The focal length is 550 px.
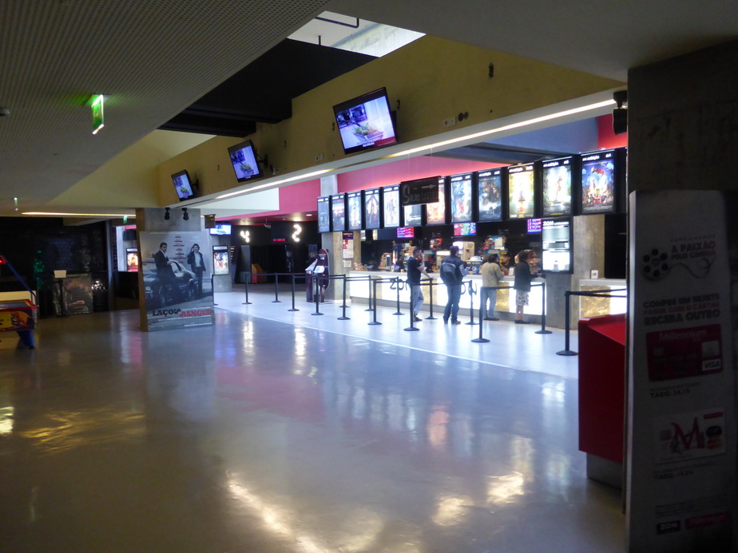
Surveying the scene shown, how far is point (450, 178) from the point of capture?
1077 centimetres

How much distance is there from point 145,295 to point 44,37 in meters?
9.29

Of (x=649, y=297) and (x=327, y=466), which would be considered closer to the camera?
(x=649, y=297)

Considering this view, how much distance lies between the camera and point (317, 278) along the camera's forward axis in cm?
1393

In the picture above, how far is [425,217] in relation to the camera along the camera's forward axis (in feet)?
37.2

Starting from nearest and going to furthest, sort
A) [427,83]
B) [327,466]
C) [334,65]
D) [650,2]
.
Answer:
1. [650,2]
2. [327,466]
3. [427,83]
4. [334,65]

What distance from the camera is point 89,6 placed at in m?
2.88

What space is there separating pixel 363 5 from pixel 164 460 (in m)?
3.72

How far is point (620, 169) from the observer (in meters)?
8.03

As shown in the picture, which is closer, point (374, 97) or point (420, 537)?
point (420, 537)

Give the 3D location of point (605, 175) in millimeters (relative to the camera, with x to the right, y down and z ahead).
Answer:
(3511, -1501, 8170)

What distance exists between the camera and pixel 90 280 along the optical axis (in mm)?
17159

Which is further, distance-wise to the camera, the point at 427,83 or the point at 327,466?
the point at 427,83

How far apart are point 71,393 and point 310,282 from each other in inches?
398

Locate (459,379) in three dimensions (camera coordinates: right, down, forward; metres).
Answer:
(1.14, 1.29, 6.87)

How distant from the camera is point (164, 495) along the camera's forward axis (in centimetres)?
383

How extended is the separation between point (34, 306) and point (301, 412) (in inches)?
298

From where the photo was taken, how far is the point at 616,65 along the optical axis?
343 cm

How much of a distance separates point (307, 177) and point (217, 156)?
2358 mm

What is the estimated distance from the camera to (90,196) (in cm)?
1157

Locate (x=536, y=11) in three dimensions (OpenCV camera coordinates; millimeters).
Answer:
(837, -1325, 2768)

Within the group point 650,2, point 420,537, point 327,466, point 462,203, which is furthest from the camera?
point 462,203

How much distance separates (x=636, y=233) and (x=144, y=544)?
324cm
